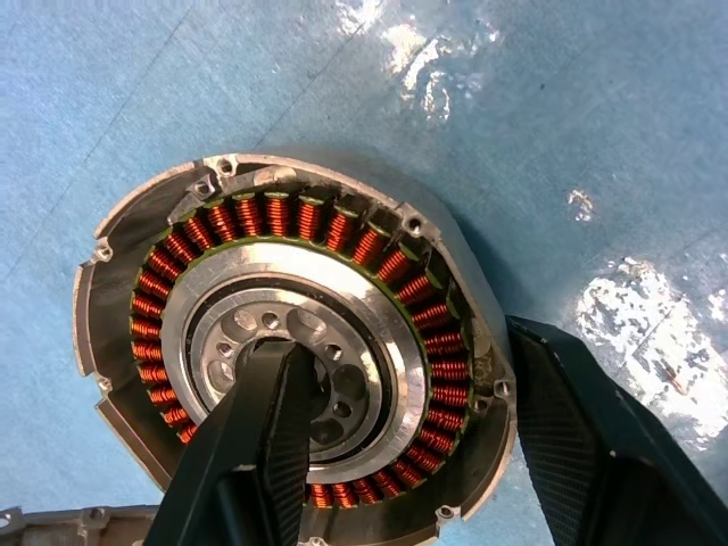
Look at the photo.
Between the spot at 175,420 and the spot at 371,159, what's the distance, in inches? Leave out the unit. 3.2
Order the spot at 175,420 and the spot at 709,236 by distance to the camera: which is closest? spot at 709,236
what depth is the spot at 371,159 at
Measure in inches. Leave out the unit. 4.0
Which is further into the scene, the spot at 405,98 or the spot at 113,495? spot at 113,495
